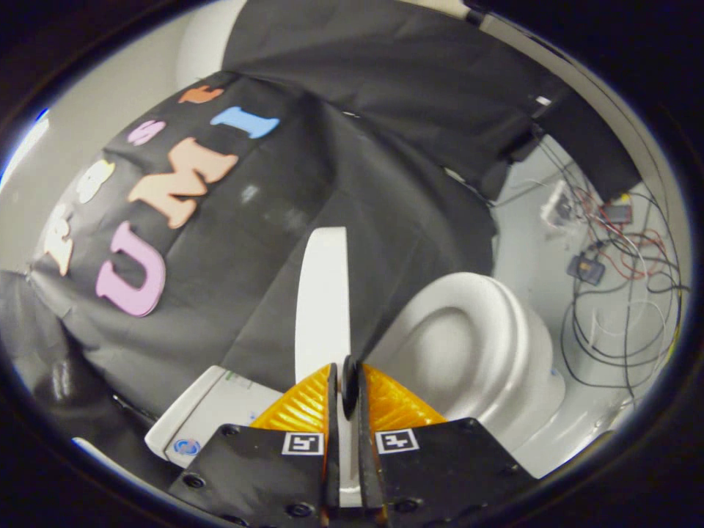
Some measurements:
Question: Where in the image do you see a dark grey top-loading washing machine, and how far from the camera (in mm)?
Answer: This image doesn't seem to have a dark grey top-loading washing machine in it.

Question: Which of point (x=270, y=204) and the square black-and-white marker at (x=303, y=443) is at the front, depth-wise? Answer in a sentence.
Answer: Between the square black-and-white marker at (x=303, y=443) and point (x=270, y=204), the nearer to the camera turns out to be the square black-and-white marker at (x=303, y=443).

